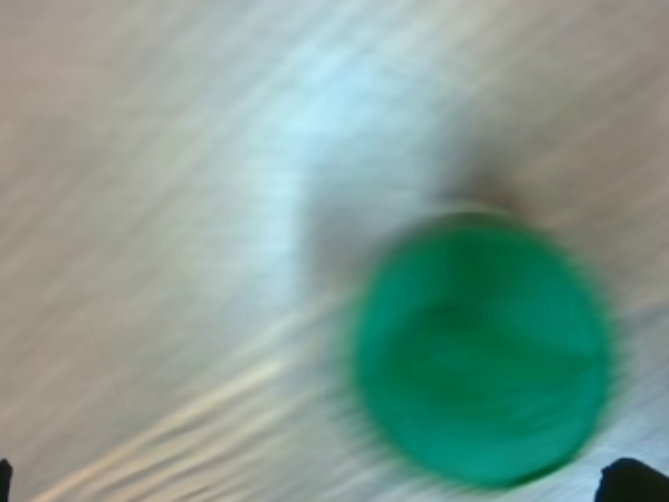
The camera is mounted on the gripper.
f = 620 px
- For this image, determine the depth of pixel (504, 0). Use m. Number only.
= 0.209
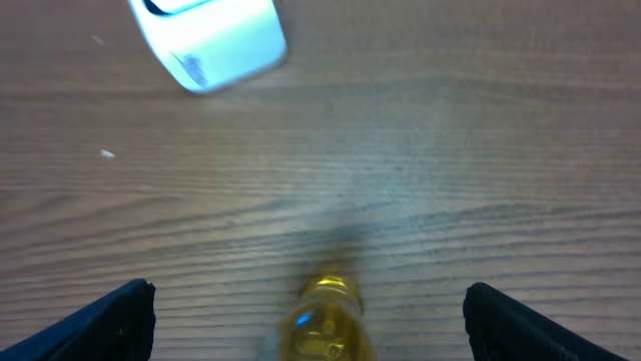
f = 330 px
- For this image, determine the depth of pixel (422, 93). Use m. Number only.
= 0.255
